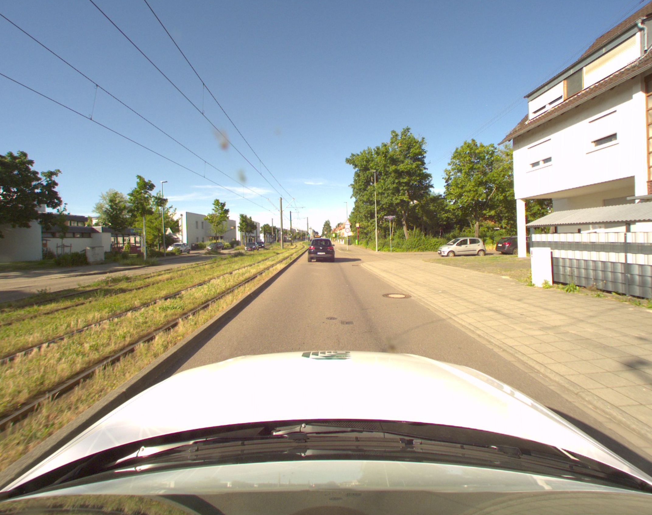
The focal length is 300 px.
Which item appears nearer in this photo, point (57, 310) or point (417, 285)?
point (57, 310)

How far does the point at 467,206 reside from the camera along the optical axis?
105ft

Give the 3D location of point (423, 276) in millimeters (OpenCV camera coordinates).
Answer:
(3602, 685, 11070)

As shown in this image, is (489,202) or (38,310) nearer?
(38,310)

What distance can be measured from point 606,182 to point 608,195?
336 centimetres

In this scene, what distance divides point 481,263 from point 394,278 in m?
5.25

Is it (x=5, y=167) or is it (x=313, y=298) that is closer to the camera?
(x=313, y=298)

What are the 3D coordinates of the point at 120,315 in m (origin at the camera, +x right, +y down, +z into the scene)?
(-4.31, 1.19, 6.21)

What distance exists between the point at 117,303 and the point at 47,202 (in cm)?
2714

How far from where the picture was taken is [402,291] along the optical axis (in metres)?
8.86

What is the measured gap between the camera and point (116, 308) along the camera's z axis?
22.0ft

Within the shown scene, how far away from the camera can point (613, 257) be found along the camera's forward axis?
6.16 m

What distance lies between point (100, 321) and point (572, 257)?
34.5 ft

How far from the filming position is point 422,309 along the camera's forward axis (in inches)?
259

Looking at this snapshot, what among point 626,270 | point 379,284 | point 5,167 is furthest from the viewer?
point 5,167

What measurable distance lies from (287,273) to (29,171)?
2445 centimetres

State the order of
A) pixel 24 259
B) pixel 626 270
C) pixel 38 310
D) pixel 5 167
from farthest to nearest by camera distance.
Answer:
pixel 24 259
pixel 5 167
pixel 38 310
pixel 626 270

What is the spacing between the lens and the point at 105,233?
3747 cm

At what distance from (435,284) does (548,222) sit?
3.39 meters

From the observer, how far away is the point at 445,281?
9.72 m

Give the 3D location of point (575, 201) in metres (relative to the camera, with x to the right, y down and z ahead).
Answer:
(14.53, -3.24, 17.26)

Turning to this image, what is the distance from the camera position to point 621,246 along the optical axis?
5.97m

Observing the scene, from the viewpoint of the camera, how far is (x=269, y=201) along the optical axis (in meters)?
40.1
